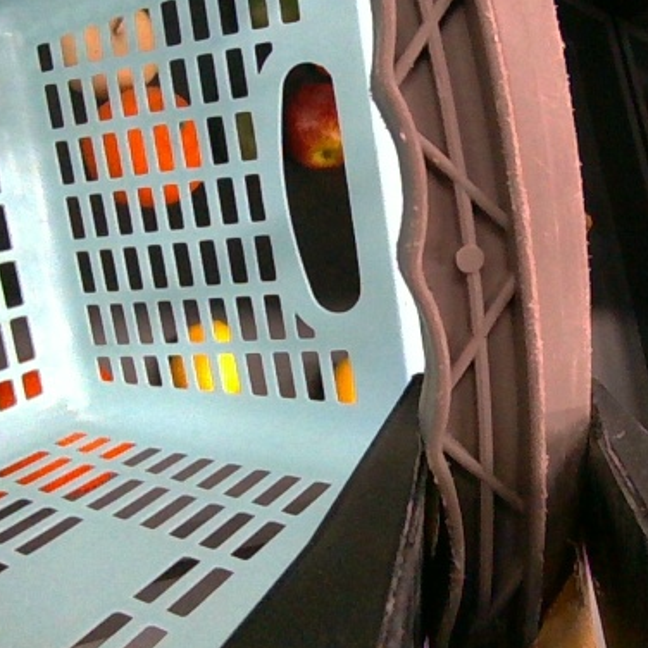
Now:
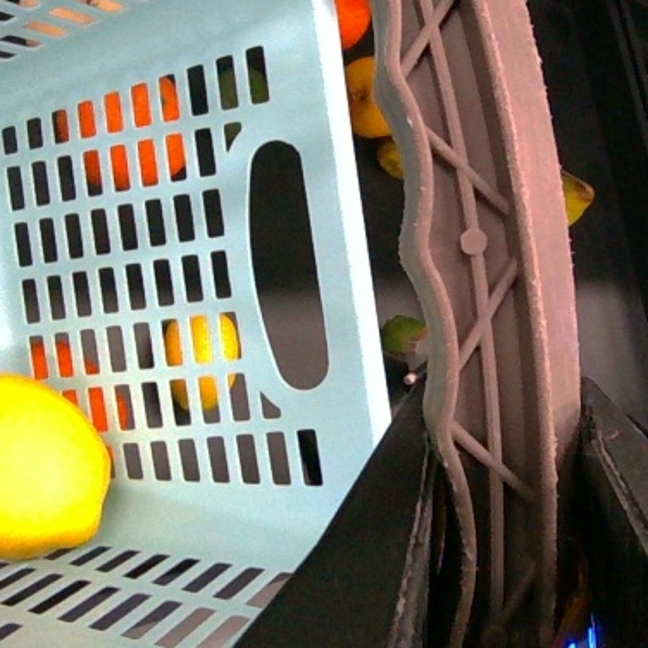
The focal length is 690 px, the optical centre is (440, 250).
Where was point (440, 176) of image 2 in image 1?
moved
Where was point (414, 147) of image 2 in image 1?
moved
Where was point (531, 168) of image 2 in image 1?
moved
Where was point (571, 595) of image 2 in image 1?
on the gripper
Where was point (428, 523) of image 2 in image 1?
on the gripper
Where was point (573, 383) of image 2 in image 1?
on the gripper
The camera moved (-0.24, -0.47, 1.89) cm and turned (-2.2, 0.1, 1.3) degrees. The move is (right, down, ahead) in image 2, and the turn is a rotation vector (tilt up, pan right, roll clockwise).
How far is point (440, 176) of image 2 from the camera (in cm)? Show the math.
In image 1: it moved, so can't triangulate
Estimated depth ~ 8.0 cm
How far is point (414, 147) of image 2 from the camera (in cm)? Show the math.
In image 1: it moved, so can't triangulate
Estimated depth ~ 7.9 cm
